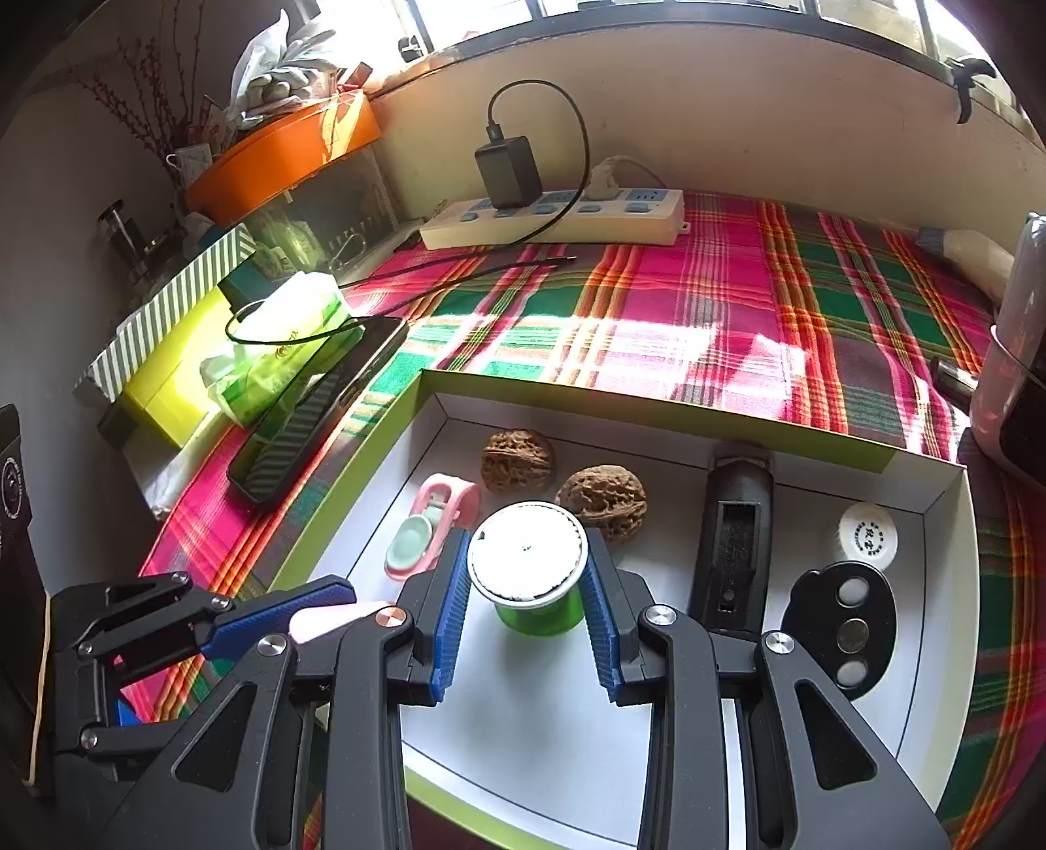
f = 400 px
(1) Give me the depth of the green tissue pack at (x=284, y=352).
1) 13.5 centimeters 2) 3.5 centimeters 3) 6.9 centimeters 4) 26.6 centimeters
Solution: 4
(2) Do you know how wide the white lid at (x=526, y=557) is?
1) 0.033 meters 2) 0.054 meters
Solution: 1
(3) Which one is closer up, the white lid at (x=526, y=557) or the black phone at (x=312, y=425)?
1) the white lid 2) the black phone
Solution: 1
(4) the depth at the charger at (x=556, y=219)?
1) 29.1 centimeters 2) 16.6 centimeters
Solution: 1
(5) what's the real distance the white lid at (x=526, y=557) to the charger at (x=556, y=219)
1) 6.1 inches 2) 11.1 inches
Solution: 2
